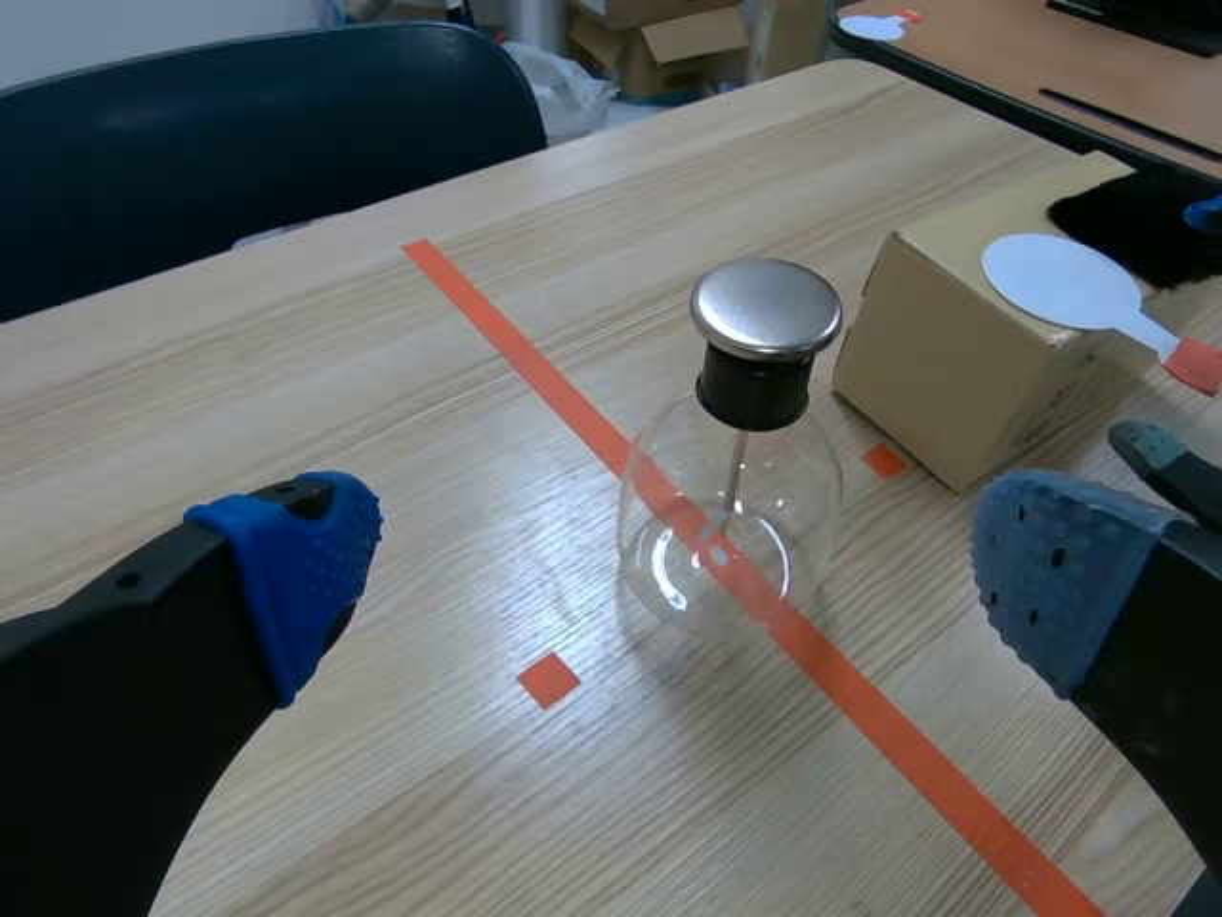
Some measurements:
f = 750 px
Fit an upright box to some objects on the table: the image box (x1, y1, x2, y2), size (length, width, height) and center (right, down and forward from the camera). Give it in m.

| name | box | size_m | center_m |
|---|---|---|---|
| clear glass bottle | [617, 258, 842, 638] | [0.077, 0.063, 0.151] | [0.047, 0.007, 0.294] |

